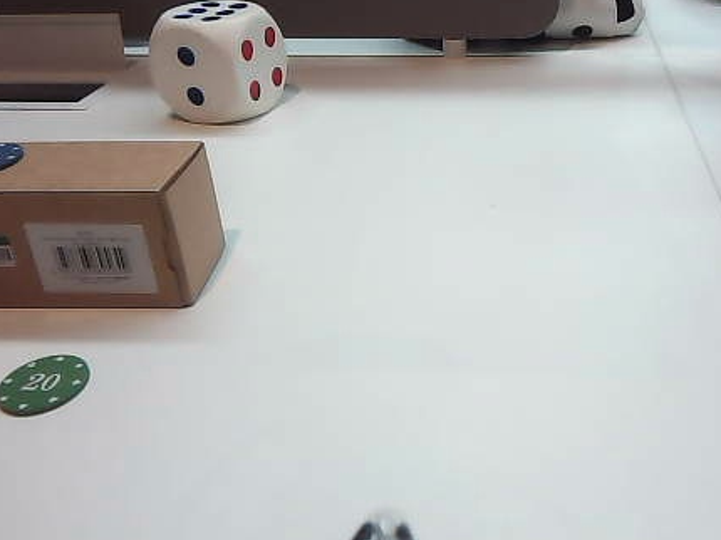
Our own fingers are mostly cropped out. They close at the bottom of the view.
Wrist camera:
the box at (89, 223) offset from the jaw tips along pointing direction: 10.1 inches
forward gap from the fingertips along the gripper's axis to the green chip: 7.6 inches
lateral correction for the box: Left
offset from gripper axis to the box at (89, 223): Left: 6.9 inches, then down: 4.4 inches
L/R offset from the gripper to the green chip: Left: 7.1 inches
